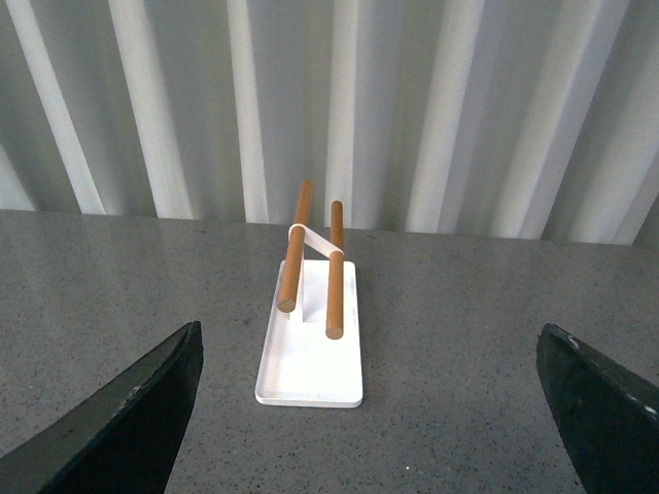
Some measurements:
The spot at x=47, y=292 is 0.0 centimetres above the floor.
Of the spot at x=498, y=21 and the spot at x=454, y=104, the spot at x=454, y=104 is lower.
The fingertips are 26.6 centimetres off the floor.
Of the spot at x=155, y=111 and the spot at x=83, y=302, the spot at x=155, y=111 is higher.
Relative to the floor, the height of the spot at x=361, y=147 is 14.9 centimetres.
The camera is 33.7 centimetres above the floor.
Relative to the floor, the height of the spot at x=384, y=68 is 26.3 centimetres.
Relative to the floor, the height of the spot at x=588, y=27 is 32.7 centimetres.
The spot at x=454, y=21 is 32.4 centimetres above the floor.
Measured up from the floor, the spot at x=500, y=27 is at 32.1 centimetres.
